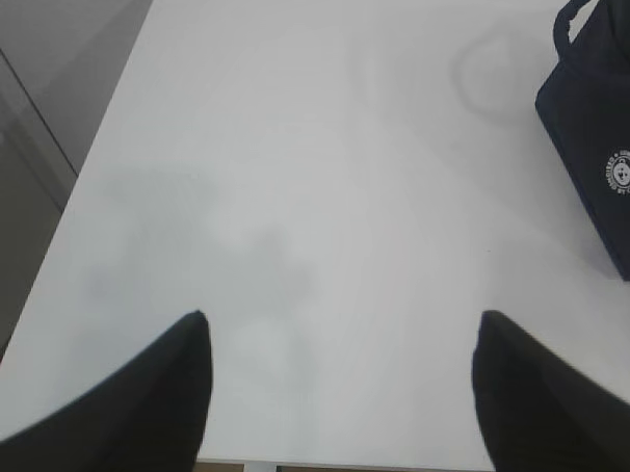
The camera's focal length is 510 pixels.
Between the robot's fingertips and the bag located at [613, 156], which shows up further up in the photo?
the bag located at [613, 156]
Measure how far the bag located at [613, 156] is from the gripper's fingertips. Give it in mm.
around 299 millimeters
